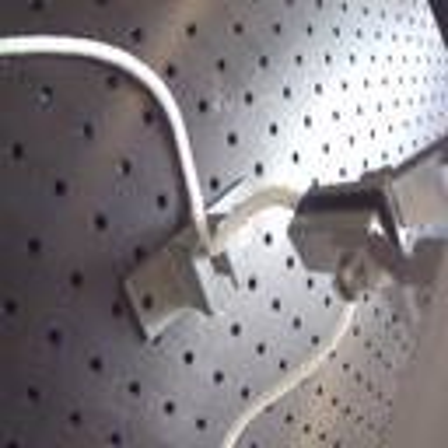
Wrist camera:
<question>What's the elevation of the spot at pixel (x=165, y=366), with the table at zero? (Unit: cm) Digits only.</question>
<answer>0.0</answer>
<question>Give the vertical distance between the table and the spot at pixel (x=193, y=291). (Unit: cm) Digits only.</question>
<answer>1.7</answer>
